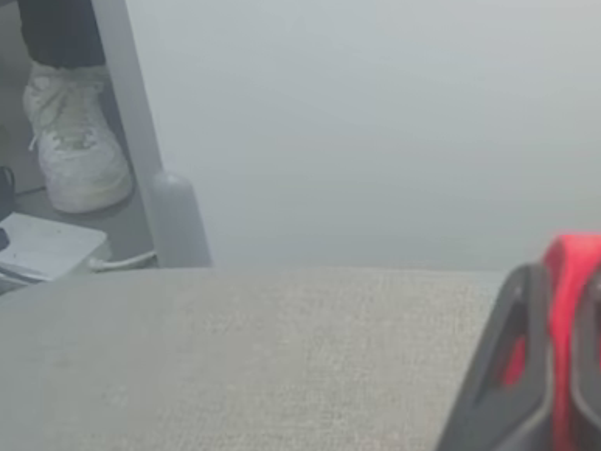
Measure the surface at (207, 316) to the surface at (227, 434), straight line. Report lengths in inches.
3.1
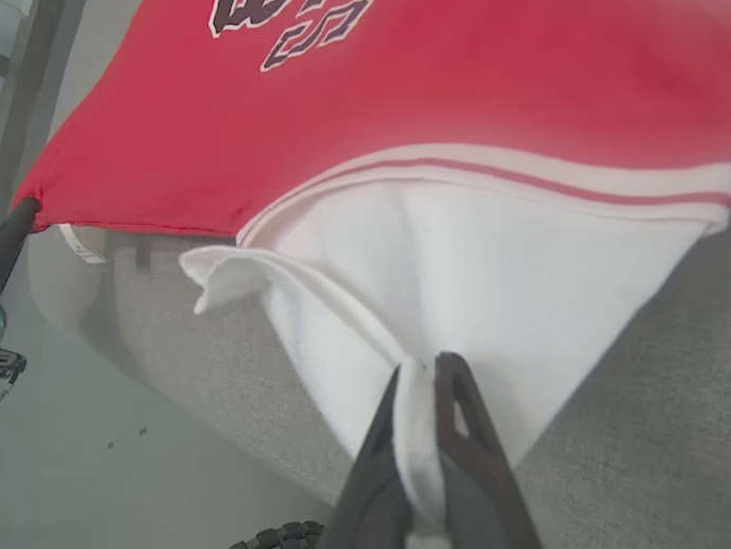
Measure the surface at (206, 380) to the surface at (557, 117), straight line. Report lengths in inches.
9.2
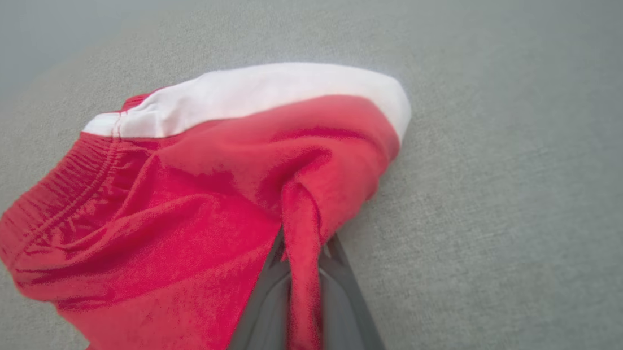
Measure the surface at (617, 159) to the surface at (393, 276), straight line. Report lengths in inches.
3.7
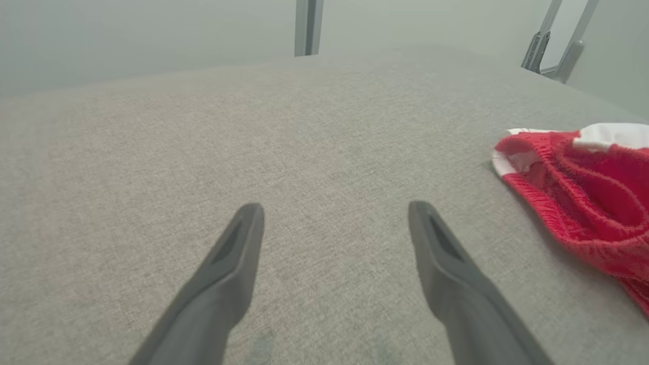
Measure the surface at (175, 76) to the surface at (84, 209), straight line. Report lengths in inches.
7.6
